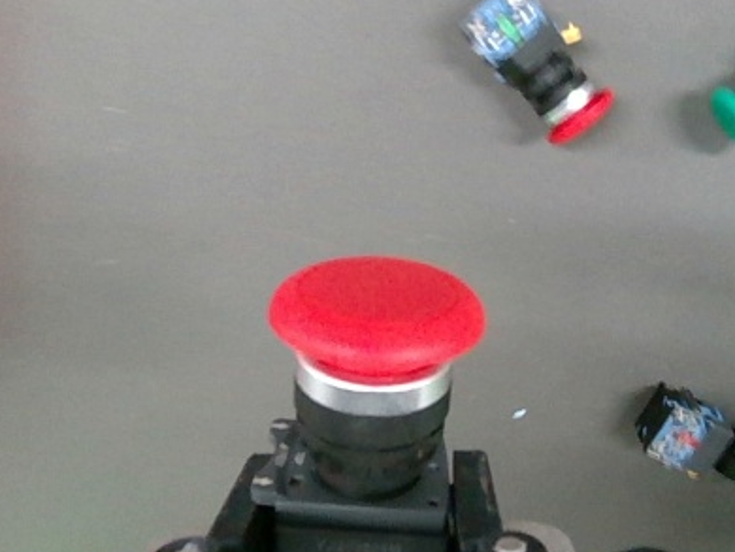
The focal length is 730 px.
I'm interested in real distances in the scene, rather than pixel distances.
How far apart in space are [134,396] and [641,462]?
308 mm

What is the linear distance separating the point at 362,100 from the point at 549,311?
0.508 feet

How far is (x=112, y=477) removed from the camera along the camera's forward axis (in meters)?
0.474

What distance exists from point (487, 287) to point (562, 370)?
6.8 centimetres

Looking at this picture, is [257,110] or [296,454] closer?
[296,454]

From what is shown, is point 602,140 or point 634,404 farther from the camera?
point 634,404

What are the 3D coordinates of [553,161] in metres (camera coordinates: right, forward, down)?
(0.097, 0.375, -0.060)

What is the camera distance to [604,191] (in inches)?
14.87

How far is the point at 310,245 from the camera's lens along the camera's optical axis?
40.6cm

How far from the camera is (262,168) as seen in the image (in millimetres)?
393

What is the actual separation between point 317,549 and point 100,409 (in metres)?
0.353

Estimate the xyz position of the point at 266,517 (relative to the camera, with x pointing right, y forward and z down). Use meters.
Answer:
(-0.019, 0.143, 0.046)

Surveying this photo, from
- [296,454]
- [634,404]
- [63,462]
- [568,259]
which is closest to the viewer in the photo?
[296,454]

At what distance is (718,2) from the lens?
339mm

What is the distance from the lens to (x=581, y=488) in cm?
44.4

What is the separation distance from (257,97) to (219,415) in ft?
0.634

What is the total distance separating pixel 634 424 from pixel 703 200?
0.139m

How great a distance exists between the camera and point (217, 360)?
43.7cm

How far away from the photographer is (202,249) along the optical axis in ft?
1.356

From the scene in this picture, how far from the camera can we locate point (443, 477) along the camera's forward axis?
0.143 meters

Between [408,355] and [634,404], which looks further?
[634,404]

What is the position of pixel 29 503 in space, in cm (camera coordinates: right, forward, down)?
(-21.7, 48.8, 14.7)

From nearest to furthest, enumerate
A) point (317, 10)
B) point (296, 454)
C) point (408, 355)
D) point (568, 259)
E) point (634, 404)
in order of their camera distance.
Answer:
1. point (408, 355)
2. point (296, 454)
3. point (317, 10)
4. point (568, 259)
5. point (634, 404)
